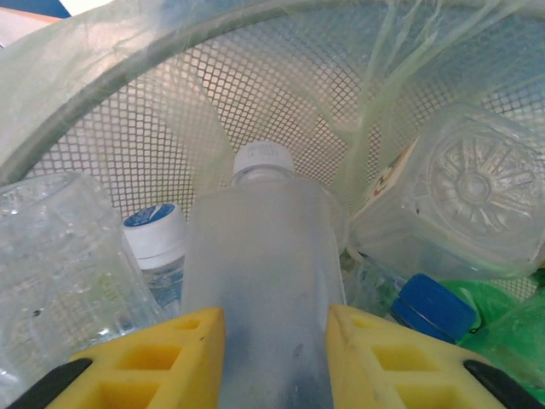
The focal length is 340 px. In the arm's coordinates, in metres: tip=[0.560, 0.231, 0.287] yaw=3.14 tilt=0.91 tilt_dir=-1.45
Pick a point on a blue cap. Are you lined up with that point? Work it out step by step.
Blue cap: at (436, 307)
Going straight down, the gripper lands at: (278, 326)
Error right in the picture ≈ 0.057 m
Error up in the picture ≈ 0.009 m
Picture right, in the arm's axes = (cos(yaw), sin(yaw)) = (cos(3.14), sin(3.14)) = (-1.000, 0.002)
Picture up, in the arm's axes = (-sin(yaw), cos(yaw)) = (-0.002, -1.000)
Move = error right · picture right + error up · picture up = 0.057 · (-1.000, 0.002) + 0.009 · (-0.002, -1.000) = (-0.057, -0.009) m
Target = tip + move = (0.560, 0.231) + (-0.057, -0.009) = (0.503, 0.222) m
Distance to move = √((-0.057)² + (-0.009)²) = 0.058 m
Lined up (within 0.02 m)? 0.058 ≥ 0.02, so no
